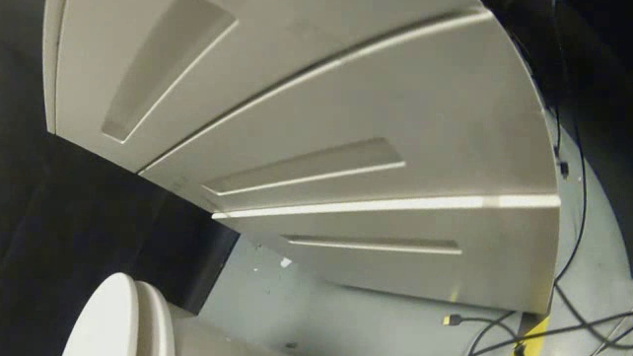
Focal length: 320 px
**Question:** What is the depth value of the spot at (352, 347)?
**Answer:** I'd say 20.2 in.

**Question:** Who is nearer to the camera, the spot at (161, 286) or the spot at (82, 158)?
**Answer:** The spot at (82, 158), I think.

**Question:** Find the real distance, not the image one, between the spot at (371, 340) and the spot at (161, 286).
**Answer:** 35.1 in or so.

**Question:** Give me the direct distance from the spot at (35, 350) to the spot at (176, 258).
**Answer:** Roughly 27.2 in.

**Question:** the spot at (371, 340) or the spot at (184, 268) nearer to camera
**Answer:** The spot at (371, 340), by the look of it.

